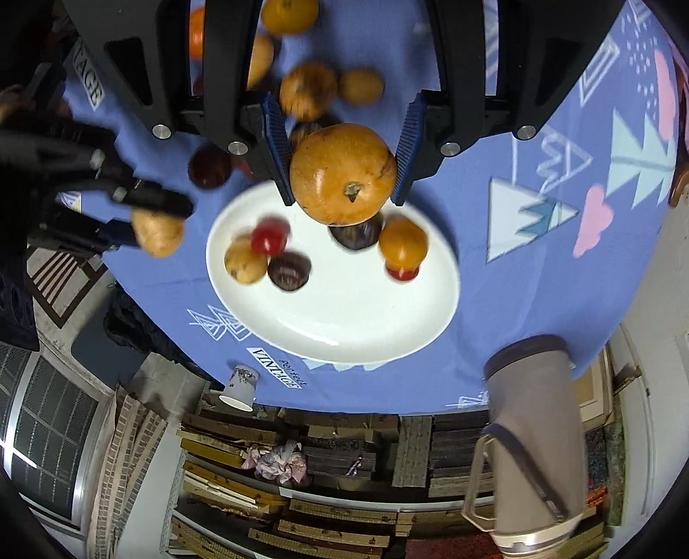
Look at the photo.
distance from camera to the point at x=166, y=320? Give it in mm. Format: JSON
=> {"value_mm": 431}
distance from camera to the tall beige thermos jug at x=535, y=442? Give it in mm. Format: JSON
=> {"value_mm": 214}
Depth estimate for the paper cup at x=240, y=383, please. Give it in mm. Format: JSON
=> {"value_mm": 470}
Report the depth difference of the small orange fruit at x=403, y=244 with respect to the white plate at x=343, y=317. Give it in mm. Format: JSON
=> {"value_mm": -136}
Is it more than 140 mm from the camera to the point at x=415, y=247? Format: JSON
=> {"value": true}
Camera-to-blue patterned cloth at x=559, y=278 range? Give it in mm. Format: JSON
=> {"value_mm": 237}
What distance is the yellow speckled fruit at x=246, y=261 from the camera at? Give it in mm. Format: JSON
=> {"value_mm": 227}
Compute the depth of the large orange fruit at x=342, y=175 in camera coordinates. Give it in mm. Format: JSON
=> {"value_mm": 94}
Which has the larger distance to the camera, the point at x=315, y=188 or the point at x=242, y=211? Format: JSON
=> {"value": "point at x=242, y=211"}
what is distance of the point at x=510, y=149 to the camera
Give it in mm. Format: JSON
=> {"value_mm": 165}
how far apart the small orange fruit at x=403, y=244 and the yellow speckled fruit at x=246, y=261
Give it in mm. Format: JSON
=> {"value_mm": 137}
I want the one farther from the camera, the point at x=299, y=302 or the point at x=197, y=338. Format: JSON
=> {"value": "point at x=197, y=338"}
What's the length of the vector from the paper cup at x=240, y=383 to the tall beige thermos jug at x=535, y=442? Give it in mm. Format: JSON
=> {"value_mm": 522}
